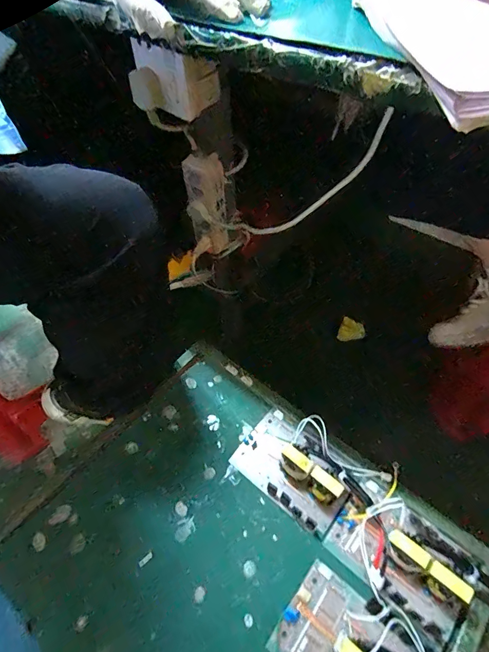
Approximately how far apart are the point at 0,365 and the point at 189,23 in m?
0.945

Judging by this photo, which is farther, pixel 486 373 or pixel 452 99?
pixel 486 373

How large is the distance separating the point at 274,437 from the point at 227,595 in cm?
21.0

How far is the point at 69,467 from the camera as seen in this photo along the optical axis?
0.590m

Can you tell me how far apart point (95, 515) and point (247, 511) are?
0.716ft

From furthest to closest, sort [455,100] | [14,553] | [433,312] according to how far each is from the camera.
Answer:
[433,312] → [14,553] → [455,100]

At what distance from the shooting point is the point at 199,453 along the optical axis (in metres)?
0.601

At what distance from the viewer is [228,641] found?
46.4cm

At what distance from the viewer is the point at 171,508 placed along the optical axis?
0.555m

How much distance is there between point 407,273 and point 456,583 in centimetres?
55.5

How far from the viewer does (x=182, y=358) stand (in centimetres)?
69.0

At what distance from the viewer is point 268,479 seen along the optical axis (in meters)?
0.562

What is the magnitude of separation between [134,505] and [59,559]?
0.111 m

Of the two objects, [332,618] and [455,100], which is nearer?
[455,100]

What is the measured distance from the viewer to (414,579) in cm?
48.7

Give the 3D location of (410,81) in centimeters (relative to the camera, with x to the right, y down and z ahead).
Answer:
(11.1, -16.4, 24.5)

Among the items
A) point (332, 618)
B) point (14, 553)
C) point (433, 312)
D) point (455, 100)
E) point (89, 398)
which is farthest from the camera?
point (433, 312)

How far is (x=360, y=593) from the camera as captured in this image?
0.480m

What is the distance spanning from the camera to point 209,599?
0.492 m

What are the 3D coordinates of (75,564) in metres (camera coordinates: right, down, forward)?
(-0.225, 0.319, 0.515)

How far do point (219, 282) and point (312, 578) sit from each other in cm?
54.2

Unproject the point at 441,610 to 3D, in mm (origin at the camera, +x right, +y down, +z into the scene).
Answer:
(240, 346, 465)

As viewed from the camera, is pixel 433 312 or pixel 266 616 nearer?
pixel 266 616
